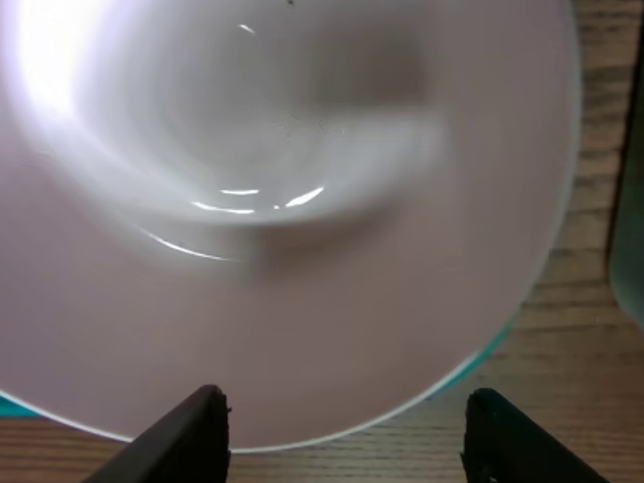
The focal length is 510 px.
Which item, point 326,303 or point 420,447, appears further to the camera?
point 420,447

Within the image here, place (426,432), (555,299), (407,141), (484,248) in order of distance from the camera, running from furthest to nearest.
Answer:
(426,432) > (555,299) > (407,141) > (484,248)

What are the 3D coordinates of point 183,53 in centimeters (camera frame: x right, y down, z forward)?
(-3.0, -4.0, 10.9)

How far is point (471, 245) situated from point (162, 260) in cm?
7.3

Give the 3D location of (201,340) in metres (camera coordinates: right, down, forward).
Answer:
(-0.026, 0.022, 0.113)

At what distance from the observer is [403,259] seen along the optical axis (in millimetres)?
108

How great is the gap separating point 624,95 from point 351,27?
0.209 feet

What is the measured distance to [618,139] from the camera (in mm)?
115

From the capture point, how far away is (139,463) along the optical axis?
0.066 meters

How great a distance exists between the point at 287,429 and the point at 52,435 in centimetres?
12.8

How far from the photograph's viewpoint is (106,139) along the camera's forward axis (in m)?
0.118

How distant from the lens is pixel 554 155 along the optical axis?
2.79 inches

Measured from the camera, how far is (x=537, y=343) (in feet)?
0.480

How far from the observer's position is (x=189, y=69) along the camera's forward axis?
0.110 meters

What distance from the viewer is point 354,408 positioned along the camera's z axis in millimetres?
95

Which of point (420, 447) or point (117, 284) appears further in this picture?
point (420, 447)

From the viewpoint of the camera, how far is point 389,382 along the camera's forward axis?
0.093 m

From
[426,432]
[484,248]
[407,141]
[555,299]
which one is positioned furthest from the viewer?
[426,432]

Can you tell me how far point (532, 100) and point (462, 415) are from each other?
0.120 metres

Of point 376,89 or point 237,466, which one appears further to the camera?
point 237,466

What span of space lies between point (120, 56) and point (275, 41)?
0.034 meters

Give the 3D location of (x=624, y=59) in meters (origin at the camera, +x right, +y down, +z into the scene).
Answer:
(0.066, -0.040, 0.106)
